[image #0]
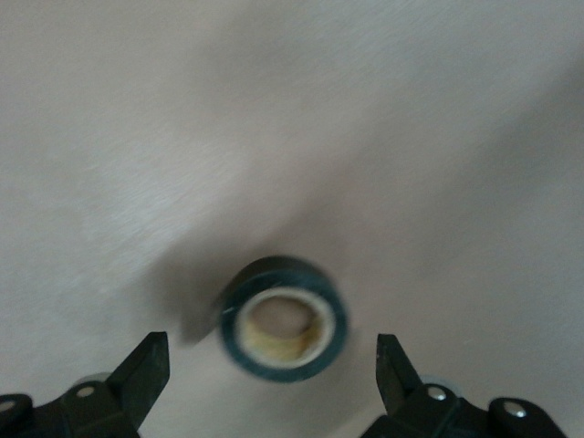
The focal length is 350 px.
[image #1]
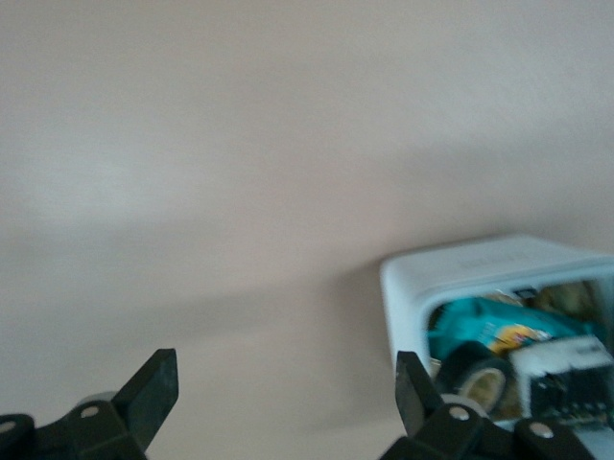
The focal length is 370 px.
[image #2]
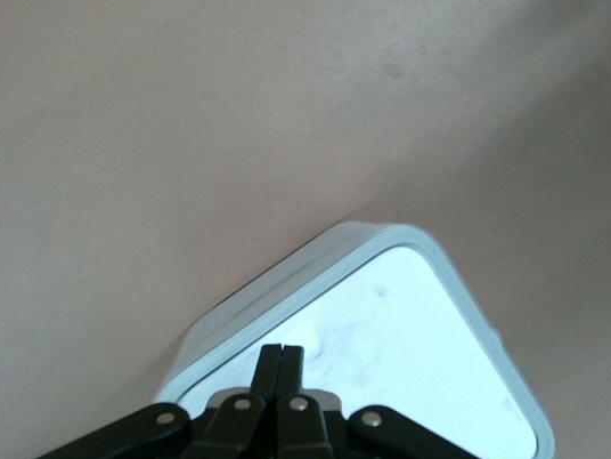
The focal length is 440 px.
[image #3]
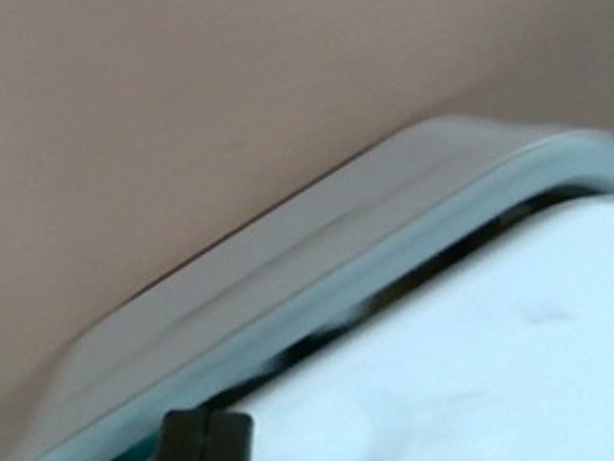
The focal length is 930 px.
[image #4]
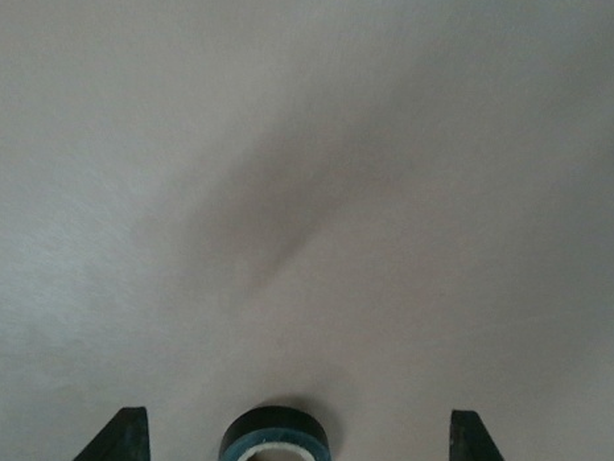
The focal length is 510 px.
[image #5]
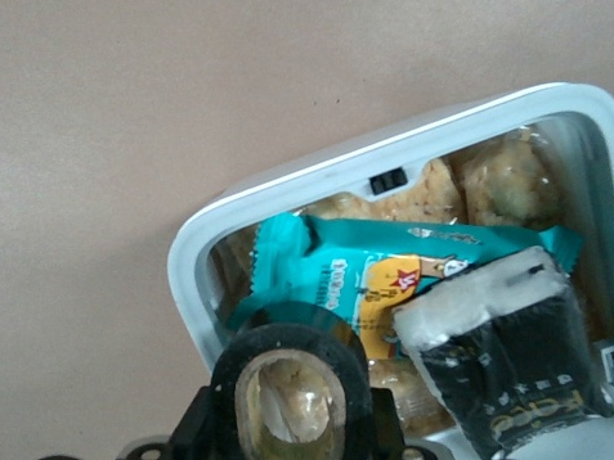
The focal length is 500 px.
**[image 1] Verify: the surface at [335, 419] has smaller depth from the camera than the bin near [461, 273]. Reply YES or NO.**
NO

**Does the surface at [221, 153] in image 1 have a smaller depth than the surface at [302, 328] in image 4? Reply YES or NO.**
NO

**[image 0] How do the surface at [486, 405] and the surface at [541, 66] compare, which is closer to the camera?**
surface at [541, 66]

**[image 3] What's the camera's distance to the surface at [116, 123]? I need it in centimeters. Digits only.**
27.4

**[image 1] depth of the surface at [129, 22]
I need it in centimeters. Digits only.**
31.0

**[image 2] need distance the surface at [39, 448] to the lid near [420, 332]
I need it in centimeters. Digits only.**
26.6

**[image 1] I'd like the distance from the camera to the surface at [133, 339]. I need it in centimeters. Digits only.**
35.9

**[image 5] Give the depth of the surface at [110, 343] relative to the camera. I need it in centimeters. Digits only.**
28.2

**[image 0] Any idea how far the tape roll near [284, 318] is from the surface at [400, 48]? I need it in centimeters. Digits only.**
12.3

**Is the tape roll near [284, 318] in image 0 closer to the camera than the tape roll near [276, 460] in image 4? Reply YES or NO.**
YES

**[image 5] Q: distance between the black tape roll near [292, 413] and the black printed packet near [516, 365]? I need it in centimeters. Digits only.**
6.7

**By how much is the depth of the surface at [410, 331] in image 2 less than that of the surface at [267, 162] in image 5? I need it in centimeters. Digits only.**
6.5

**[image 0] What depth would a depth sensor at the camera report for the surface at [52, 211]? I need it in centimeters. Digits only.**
14.3

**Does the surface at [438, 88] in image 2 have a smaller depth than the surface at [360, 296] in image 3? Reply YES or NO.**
NO

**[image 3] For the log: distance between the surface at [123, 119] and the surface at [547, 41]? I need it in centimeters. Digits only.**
13.1

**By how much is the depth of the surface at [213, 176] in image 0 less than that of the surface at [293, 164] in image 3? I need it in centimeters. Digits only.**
13.7

